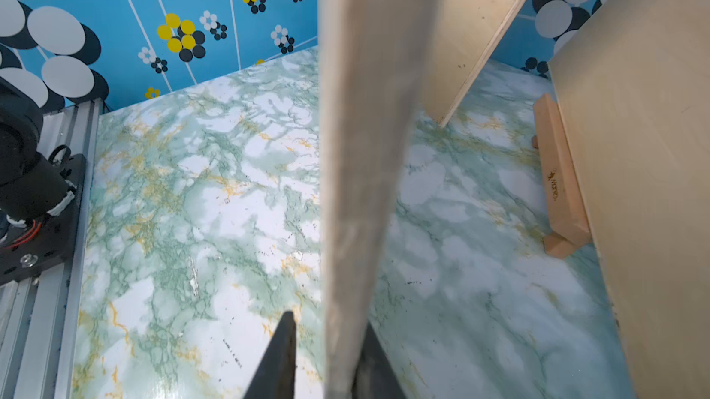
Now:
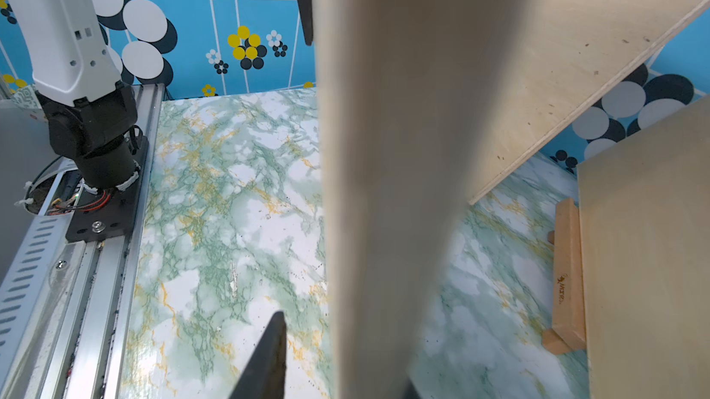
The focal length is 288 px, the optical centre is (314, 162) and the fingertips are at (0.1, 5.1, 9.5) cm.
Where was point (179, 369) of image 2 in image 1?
[137, 392]
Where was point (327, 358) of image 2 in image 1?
[309, 331]
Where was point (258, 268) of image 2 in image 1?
[221, 257]
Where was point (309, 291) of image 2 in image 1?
[281, 265]
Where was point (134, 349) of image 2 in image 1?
[81, 385]
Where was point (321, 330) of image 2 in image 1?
[299, 303]
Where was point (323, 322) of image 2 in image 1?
[301, 294]
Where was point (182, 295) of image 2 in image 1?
[135, 308]
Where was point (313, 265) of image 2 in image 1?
[282, 237]
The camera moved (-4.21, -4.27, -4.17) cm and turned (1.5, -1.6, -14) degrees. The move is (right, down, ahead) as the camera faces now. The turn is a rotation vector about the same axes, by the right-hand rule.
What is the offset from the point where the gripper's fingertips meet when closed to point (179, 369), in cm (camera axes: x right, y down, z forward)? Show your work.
Match in image 1: (137, 392)
Lens distortion: small
Corrected for the turn = (137, 392) rotated by (-1.5, 1.6, 14) degrees = (94, 351)
Disparity in x = 94 - 179 = -85 px
Pixels from centre = 94 - 314 = -220 px
Depth = (focal length * move right - pixels from centre * move ahead) / disparity = (288 * (-4.21) - (-220) * (-4.17)) / (-85) = (-1212.48 - 917.4) / (-85) = -2129.88 / (-85) = 25.1 cm
Right of the camera: about -11.8 cm
Down from the camera: about 16.8 cm
Offset = (right, down, depth) - fingertips = (-11.8, 16.8, 25.1) - (0.1, 5.1, 9.5) = (-11.9, 11.7, 15.6) cm
Between the fingers? no
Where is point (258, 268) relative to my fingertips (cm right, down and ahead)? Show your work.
Match in image 1: (221, 257)
Lens distortion: small
Corrected for the turn = (221, 257) rotated by (-1.5, 1.6, 14) degrees = (208, 240)
Disparity in x = 208 - 258 = -50 px
Pixels from centre = 208 - 314 = -106 px
Depth = (focal length * move right - pixels from centre * move ahead) / disparity = (288 * (-4.21) - (-106) * (-4.17)) / (-50) = (-1212.48 - 442.02) / (-50) = -1654.5 / (-50) = 33.1 cm
Right of the camera: about -6.4 cm
Down from the camera: about 11.3 cm
Offset = (right, down, depth) - fingertips = (-6.4, 11.3, 33.1) - (0.1, 5.1, 9.5) = (-6.5, 6.2, 23.6) cm
Between the fingers? no
